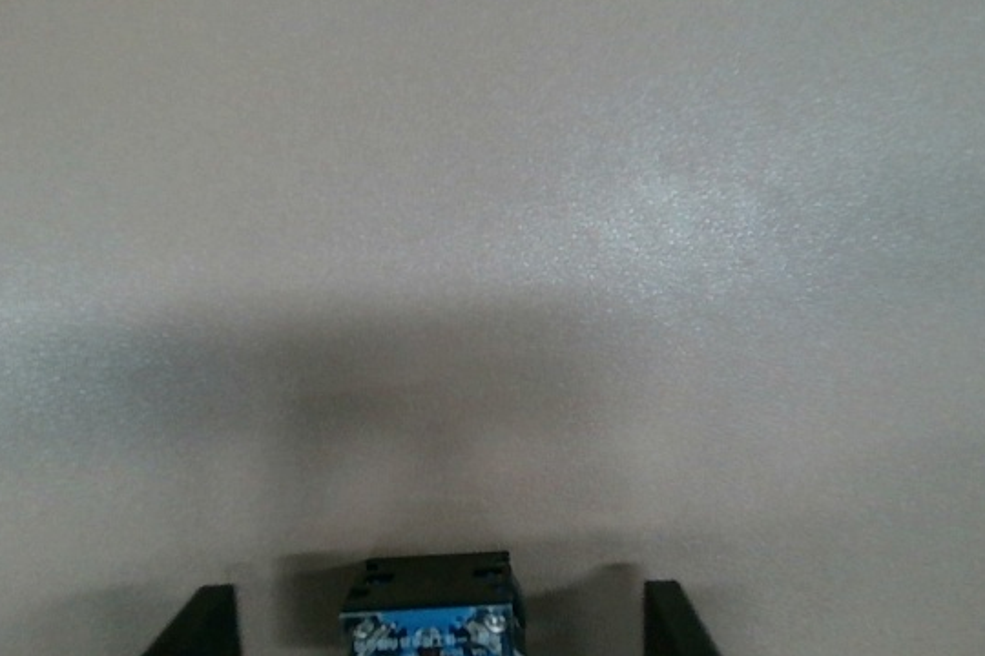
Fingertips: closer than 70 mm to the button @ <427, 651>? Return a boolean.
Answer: true
